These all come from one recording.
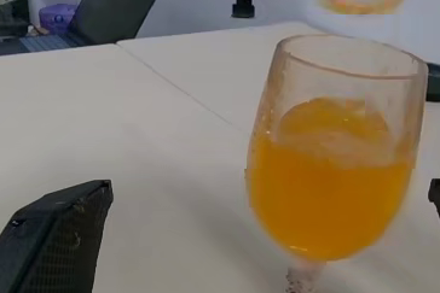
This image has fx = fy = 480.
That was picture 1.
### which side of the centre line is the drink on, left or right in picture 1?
right

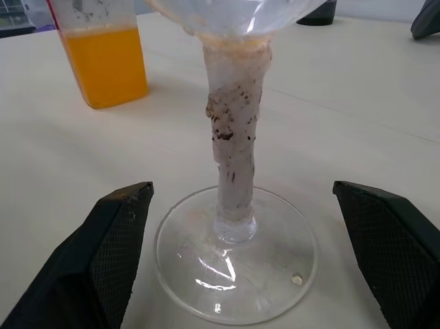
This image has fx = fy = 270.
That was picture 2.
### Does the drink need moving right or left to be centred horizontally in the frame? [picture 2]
right

